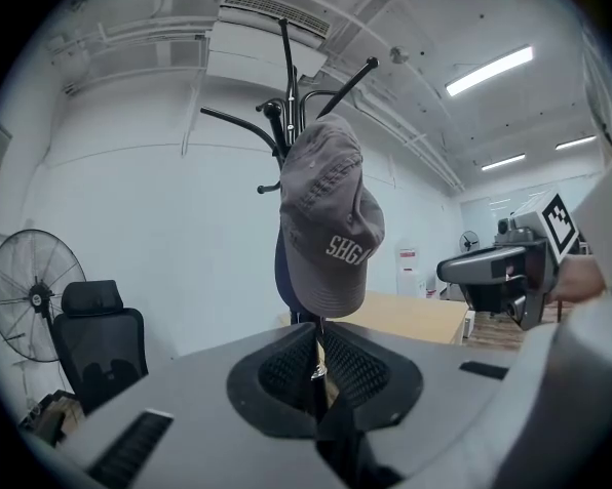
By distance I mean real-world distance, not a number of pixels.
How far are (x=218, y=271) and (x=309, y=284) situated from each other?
102.9cm

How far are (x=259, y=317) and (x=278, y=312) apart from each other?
15.5cm

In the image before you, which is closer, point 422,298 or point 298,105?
point 298,105

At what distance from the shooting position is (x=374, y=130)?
81.57 inches

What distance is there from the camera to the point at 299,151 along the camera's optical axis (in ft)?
0.53

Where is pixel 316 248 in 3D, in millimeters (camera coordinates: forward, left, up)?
(164, -11, -4)

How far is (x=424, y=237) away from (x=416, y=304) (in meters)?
1.99

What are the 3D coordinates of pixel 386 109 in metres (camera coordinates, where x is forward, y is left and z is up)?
(1.333, -0.935, 1.612)

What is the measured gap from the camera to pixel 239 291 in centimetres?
105.2

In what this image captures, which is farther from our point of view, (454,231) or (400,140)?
(454,231)

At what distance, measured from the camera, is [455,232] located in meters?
3.38

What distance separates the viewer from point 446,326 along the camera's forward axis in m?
0.58

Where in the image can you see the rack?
(288,90)

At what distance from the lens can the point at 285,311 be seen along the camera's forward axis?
117.7 centimetres

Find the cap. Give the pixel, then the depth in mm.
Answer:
(329, 231), 138 mm

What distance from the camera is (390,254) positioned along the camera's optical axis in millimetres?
1885

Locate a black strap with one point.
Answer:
[336, 430]

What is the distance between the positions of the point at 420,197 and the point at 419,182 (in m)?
0.34

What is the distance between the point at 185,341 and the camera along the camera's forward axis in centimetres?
82.3

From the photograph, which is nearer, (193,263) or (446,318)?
(446,318)
